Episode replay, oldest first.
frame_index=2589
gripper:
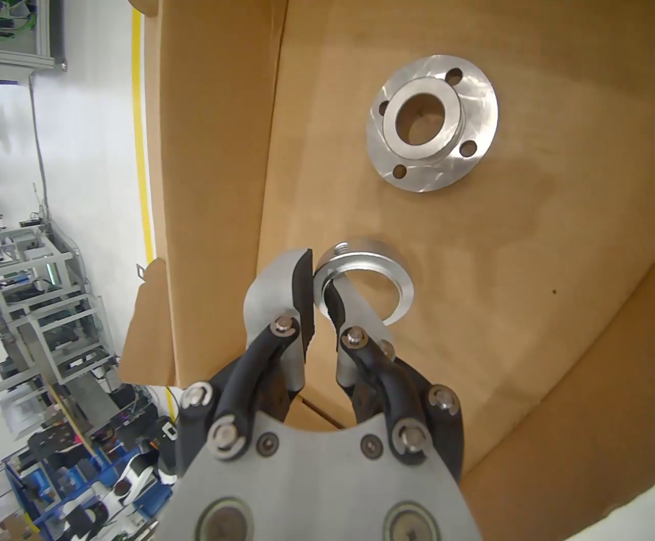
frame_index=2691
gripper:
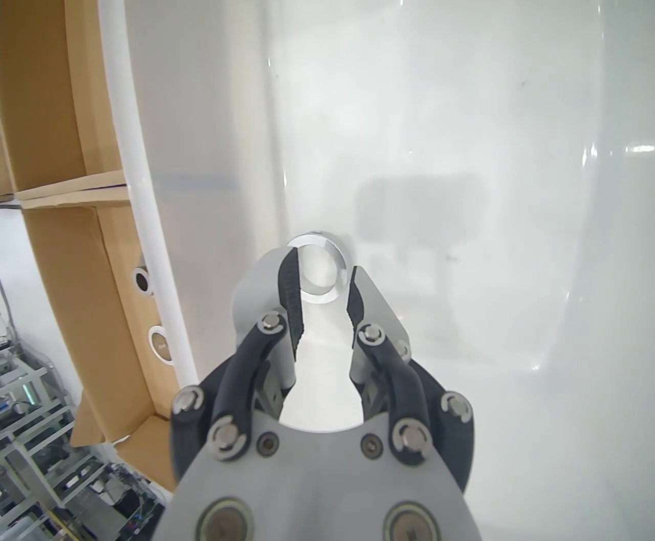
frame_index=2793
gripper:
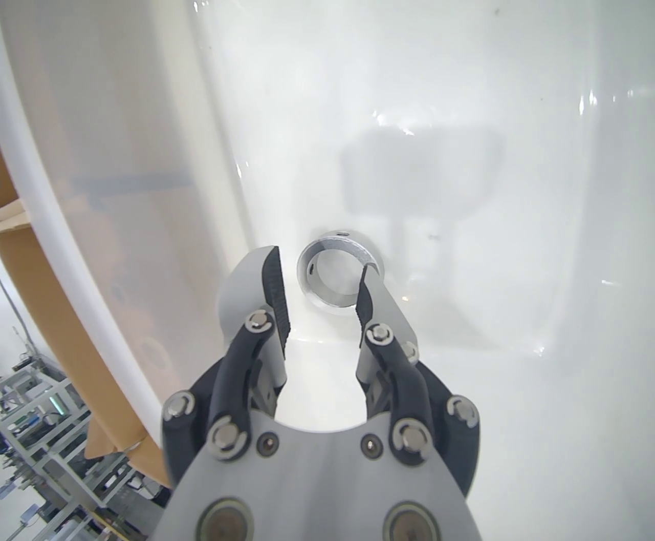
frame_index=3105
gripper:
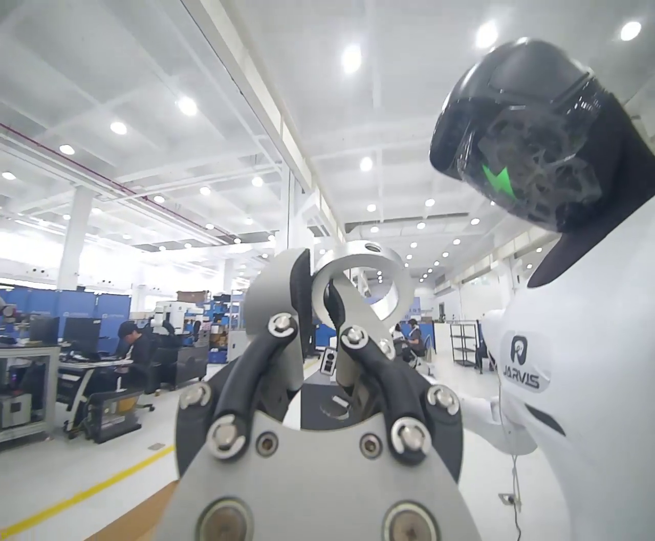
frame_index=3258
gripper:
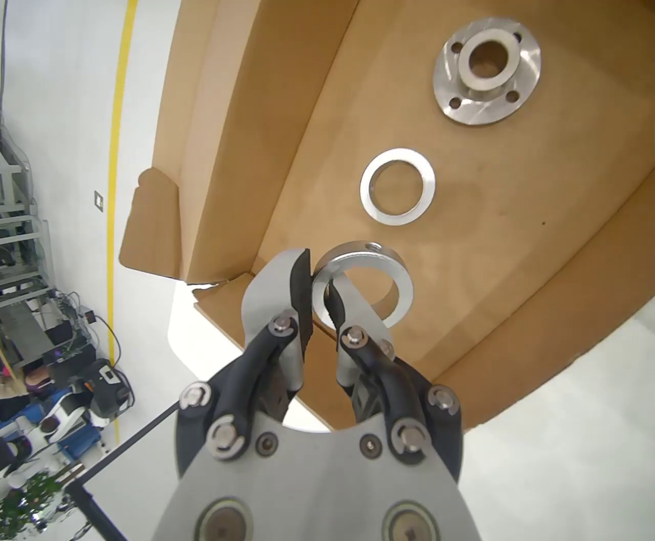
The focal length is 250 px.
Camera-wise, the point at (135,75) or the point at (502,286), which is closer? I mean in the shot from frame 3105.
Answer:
The point at (135,75) is nearer the lens.
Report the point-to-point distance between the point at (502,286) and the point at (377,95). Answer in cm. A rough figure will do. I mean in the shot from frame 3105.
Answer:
Approximately 648 centimetres.
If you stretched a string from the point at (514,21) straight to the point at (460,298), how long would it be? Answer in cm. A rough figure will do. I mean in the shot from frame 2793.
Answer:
It's about 12 centimetres.
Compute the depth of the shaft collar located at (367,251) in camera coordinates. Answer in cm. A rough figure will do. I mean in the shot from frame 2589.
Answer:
I'd estimate 11 centimetres.
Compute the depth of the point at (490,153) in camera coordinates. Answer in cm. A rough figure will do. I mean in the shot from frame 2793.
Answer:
About 10 centimetres.
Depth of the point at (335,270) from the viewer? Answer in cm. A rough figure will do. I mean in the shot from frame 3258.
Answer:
It's 12 centimetres away.
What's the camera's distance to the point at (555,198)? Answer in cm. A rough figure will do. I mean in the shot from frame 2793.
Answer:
Approximately 10 centimetres.
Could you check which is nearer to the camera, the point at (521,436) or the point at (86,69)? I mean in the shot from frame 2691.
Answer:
The point at (521,436) is closer to the camera.
